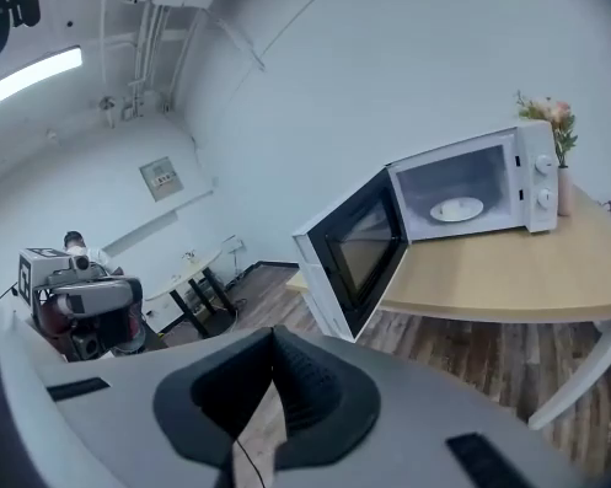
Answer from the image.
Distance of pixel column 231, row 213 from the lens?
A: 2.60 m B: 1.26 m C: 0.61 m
A
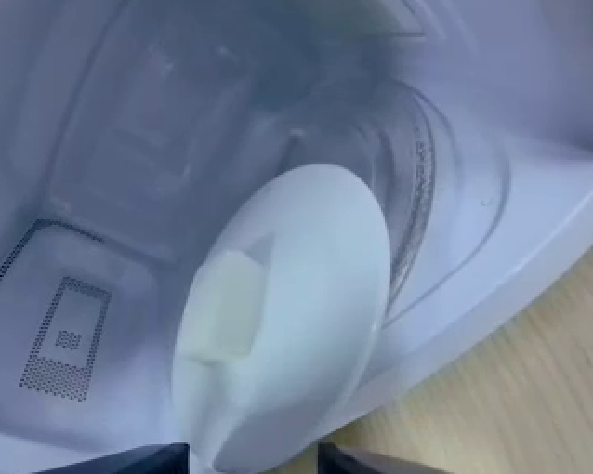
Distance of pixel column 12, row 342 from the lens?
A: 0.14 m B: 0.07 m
A
